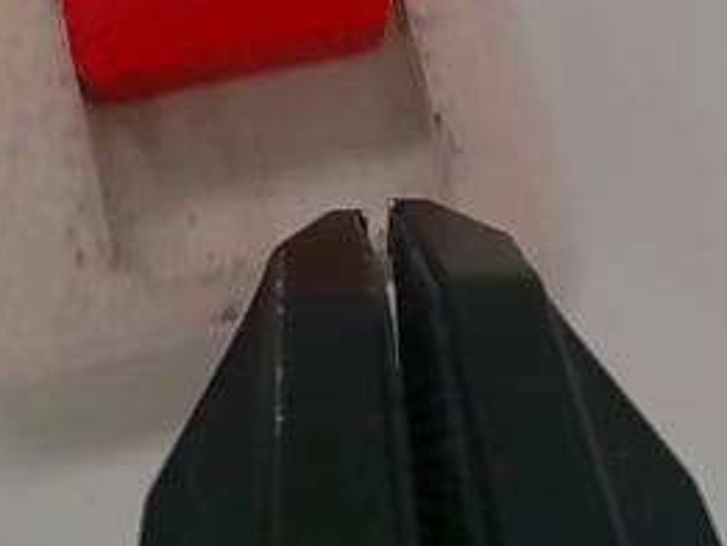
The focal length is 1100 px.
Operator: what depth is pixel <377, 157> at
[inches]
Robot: Looks like 4.5 inches.
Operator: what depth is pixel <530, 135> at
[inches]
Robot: Looks like 4.6 inches.
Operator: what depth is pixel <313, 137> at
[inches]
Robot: Looks like 4.5 inches.
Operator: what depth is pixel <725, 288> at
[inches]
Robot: Looks like 4.9 inches.
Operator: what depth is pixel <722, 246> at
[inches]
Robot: Looks like 5.0 inches.
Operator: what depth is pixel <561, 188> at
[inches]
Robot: Looks like 4.8 inches.
